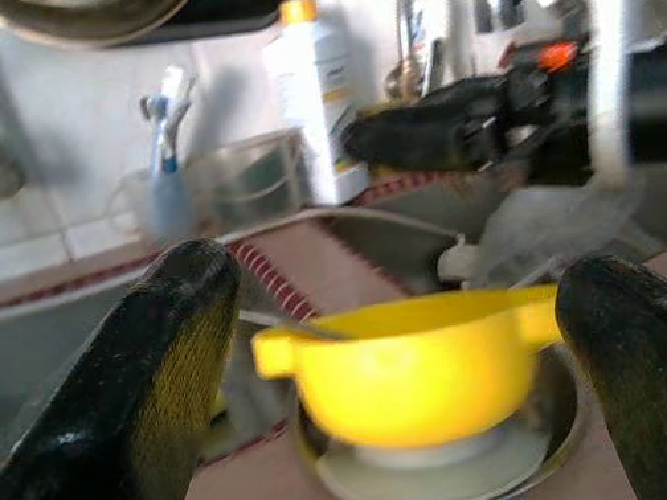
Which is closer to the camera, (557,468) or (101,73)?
(557,468)

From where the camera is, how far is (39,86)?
0.563 m

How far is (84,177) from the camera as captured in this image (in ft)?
1.992

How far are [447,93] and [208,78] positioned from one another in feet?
1.484

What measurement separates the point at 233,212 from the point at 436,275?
0.977ft

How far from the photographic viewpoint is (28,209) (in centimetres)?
59.5

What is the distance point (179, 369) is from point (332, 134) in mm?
554

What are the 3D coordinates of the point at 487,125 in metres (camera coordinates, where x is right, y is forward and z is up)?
(0.067, 0.225, 0.054)

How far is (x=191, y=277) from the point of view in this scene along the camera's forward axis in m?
0.084

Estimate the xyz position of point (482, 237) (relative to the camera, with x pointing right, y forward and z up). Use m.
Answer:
(0.195, 0.689, 0.017)

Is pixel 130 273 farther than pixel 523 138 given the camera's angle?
Yes

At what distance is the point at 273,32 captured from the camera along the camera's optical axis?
64.5 centimetres

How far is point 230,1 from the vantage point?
0.576 meters

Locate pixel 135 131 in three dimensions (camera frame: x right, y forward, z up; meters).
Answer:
(-0.227, 0.614, 0.136)

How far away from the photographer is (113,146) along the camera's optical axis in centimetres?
61.0

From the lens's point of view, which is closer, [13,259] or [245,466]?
[245,466]

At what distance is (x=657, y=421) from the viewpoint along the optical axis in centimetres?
7.2

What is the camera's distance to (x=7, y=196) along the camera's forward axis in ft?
1.705

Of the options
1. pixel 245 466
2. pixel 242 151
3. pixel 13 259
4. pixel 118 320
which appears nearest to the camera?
pixel 118 320

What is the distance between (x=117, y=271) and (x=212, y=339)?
0.530m

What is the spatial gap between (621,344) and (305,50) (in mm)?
547

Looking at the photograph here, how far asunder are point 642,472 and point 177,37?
0.629m

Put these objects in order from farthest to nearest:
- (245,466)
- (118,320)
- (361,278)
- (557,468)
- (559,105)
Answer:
(361,278) > (245,466) > (557,468) > (559,105) > (118,320)
